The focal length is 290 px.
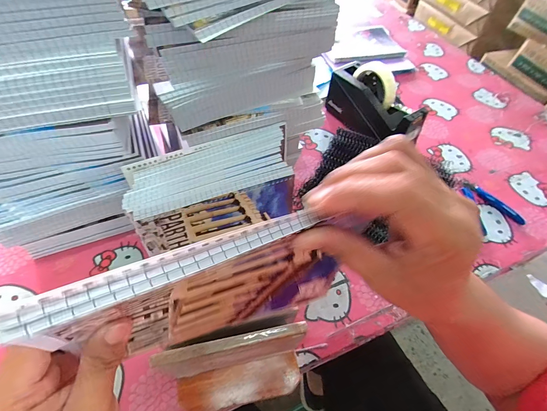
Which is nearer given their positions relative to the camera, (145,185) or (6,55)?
(6,55)

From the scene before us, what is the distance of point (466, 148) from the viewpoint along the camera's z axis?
1.965ft

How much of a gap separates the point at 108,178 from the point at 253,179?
0.176 meters

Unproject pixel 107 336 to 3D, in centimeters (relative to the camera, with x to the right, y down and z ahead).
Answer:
(-9.1, 7.1, 15.6)

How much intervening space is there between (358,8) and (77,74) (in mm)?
1010

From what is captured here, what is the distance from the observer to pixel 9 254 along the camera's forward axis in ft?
1.411

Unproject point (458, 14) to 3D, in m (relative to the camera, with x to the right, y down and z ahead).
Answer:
(1.105, -1.137, 1.705)

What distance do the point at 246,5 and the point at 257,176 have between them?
0.179 meters

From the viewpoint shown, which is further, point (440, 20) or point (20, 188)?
point (440, 20)

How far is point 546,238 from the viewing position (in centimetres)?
48.6

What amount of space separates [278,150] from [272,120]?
4.5 centimetres

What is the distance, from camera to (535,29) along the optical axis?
1.279m

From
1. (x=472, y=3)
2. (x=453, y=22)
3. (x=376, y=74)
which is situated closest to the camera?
(x=376, y=74)

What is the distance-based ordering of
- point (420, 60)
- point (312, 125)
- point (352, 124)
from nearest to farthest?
point (312, 125) < point (352, 124) < point (420, 60)

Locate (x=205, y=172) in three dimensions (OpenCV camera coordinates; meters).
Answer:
(-0.083, -0.041, 0.353)

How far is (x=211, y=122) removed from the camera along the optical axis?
362mm

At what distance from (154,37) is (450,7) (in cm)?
216.8

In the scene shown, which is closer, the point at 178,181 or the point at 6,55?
the point at 6,55

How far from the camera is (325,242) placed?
14.9cm

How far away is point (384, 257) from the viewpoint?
0.146 metres

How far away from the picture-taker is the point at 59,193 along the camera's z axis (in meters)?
0.338

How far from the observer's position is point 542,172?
614 millimetres
